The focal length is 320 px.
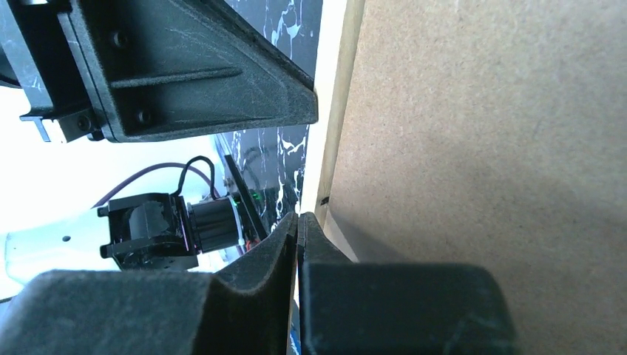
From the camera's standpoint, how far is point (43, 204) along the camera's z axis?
583mm

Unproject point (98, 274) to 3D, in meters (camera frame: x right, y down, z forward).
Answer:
(-0.023, 0.010, 0.033)

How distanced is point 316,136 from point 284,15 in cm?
8.6

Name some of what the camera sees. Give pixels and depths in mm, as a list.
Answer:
- board [481,148]: 78 mm

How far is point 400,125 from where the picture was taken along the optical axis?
0.103 metres

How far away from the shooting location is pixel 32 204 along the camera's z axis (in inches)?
22.59

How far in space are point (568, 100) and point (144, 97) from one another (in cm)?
14.4

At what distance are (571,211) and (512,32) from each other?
39mm

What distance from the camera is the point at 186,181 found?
0.448m

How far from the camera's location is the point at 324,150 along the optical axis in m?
0.142

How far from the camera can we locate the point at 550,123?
63mm

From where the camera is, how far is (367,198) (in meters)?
0.130

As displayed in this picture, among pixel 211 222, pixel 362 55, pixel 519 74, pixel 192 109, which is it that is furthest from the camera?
pixel 211 222

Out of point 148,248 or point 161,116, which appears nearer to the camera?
point 161,116

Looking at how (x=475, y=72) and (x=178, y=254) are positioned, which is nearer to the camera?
(x=475, y=72)

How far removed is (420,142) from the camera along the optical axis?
97mm

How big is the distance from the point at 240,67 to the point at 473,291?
12.0 cm

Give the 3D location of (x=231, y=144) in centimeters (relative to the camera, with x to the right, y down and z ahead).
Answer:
(-10.6, -4.6, 41.1)
